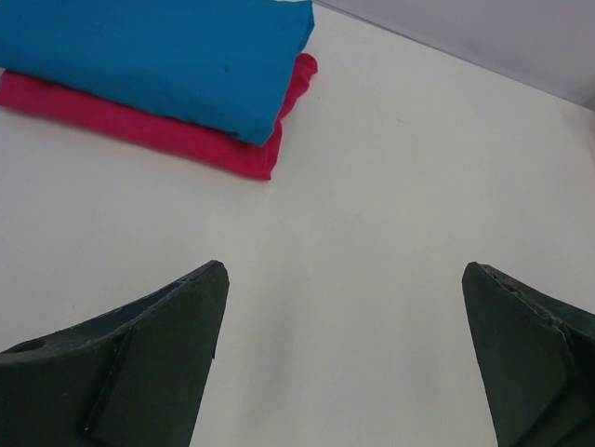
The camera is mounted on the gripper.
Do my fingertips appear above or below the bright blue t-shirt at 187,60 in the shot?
below

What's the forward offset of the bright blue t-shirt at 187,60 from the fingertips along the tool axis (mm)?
242

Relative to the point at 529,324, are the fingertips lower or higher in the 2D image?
higher

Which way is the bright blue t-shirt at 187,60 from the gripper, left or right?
left

